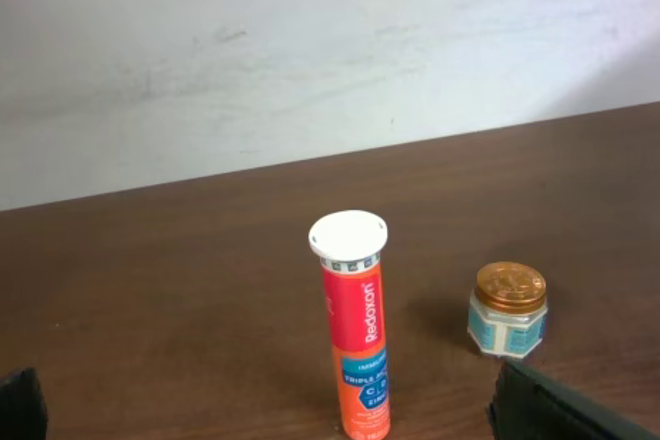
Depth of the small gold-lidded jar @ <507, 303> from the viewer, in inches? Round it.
Depth: 11 inches.
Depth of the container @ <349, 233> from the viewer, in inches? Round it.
Depth: 8 inches.
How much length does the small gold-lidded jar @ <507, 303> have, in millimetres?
Estimated 58 millimetres.
